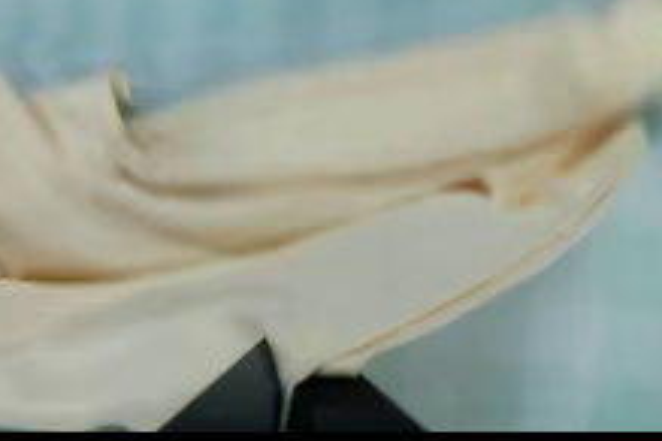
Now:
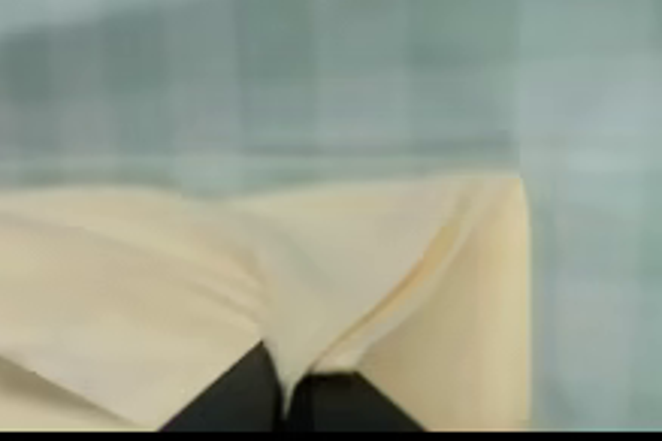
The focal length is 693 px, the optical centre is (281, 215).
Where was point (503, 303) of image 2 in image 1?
out of view
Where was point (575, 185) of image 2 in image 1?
out of view
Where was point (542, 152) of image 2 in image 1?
out of view
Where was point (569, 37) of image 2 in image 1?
out of view
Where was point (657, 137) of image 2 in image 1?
out of view
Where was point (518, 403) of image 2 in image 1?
out of view
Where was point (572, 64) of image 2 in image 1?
out of view
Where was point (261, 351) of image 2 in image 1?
on the gripper
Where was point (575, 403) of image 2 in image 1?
out of view
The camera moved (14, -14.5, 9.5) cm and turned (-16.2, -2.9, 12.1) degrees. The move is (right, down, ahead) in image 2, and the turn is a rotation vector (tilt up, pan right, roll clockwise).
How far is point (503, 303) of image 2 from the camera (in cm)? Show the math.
Match in image 1: out of view, so can't triangulate
Depth by eye ≈ 25.5 cm
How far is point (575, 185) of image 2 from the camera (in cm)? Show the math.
Match in image 1: out of view, so can't triangulate
Depth by eye ≈ 23.2 cm
